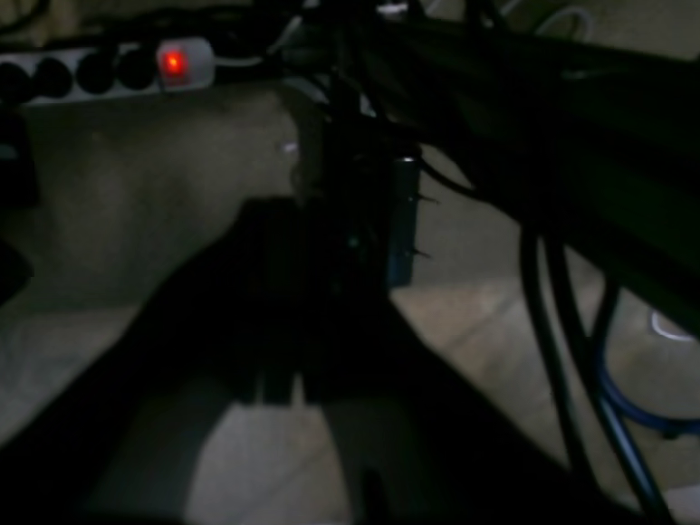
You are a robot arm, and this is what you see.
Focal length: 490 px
**Question:** Please estimate how far point (638, 385) lies from point (148, 238).
(a) 87.3 cm (b) 43.2 cm (c) 21.4 cm
**Answer:** a

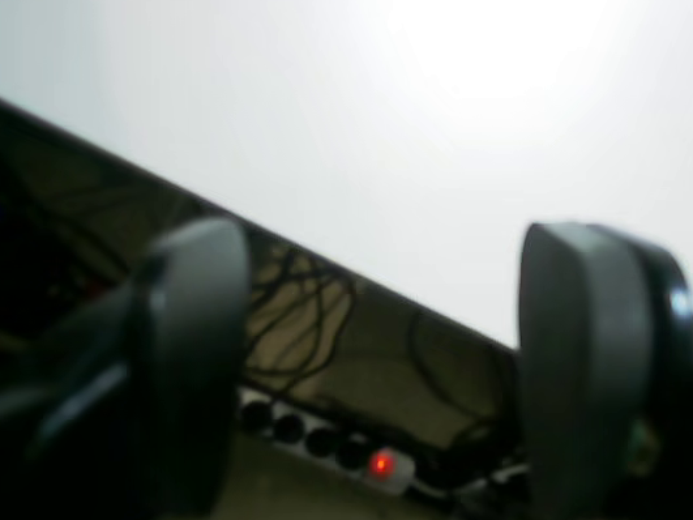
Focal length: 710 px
**Question:** Please estimate how far point (135, 242) lies from point (326, 97).
(a) 121.1 cm (b) 46.2 cm (c) 196.2 cm (d) 74.8 cm
**Answer:** d

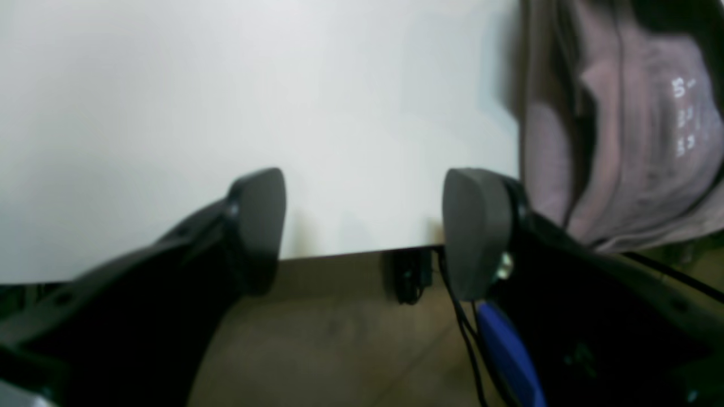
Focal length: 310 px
**Question:** Please estimate how far point (182, 70) lies from point (37, 215).
(a) 9.7 cm (b) 6.0 cm (c) 15.7 cm (d) 3.7 cm
**Answer:** a

